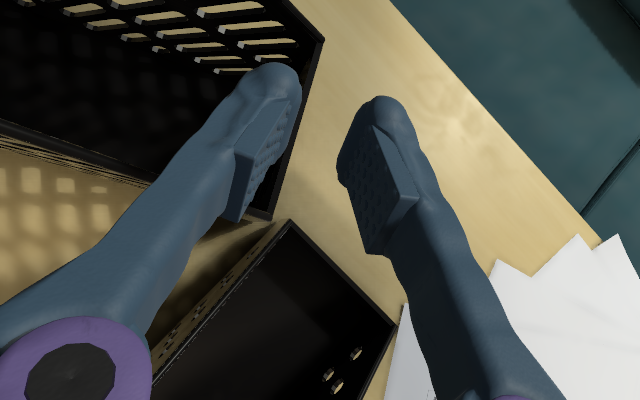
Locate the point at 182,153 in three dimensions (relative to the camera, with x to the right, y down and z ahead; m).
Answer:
(-0.028, -0.010, 0.091)

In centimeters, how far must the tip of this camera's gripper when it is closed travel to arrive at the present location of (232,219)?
4.4

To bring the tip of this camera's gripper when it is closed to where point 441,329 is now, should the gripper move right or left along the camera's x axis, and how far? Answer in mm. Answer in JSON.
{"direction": "right", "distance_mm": 24}

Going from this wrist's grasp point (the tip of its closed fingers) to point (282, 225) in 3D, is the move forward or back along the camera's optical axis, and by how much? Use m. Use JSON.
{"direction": "forward", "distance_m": 0.127}

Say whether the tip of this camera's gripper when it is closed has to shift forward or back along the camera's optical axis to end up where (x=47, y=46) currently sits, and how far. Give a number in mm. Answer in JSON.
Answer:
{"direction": "forward", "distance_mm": 137}

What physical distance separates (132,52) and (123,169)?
18.0 centimetres

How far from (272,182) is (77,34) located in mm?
172

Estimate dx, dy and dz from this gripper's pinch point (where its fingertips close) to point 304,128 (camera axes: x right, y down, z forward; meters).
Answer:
(-0.011, -0.026, 0.173)

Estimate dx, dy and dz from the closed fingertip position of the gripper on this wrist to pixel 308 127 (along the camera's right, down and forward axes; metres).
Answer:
(-0.008, -0.027, 0.173)

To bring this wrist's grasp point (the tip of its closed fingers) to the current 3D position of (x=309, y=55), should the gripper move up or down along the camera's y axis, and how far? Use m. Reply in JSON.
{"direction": "up", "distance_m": 0.048}

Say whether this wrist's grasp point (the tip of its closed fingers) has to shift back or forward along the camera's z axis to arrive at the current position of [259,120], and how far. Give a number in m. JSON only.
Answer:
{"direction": "back", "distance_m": 0.028}

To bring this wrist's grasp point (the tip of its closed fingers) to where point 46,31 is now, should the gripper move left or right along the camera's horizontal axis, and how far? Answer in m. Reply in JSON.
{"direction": "left", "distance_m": 0.167}

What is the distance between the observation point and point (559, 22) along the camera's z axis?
779 mm

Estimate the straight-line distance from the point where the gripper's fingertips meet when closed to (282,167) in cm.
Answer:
6.6

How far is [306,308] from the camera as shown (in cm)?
29.8

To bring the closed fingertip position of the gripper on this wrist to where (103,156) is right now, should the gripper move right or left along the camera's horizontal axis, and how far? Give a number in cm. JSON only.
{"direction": "left", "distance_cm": 6.3}

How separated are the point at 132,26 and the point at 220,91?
65 mm

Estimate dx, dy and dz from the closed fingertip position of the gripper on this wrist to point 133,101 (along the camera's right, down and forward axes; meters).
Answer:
(-0.118, -0.039, 0.146)

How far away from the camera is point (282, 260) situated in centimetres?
29.6

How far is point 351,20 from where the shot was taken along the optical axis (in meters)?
0.32
